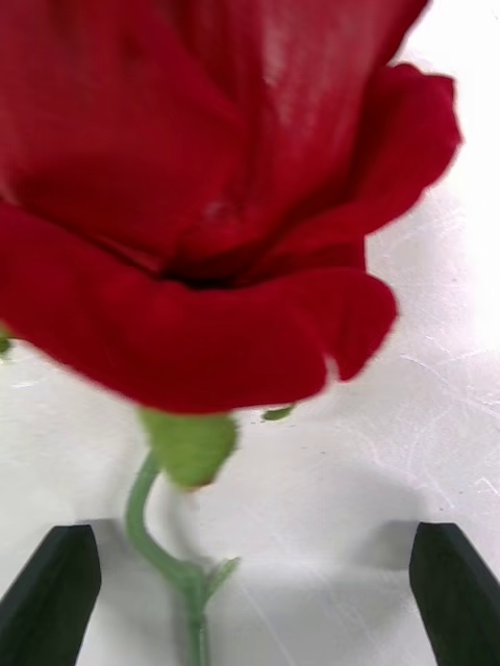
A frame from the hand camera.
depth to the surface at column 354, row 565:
4 in
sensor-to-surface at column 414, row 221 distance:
4 in
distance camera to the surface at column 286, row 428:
4 in
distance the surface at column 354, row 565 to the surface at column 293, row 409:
2 in
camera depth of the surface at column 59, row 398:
4 in
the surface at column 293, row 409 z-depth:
4 in
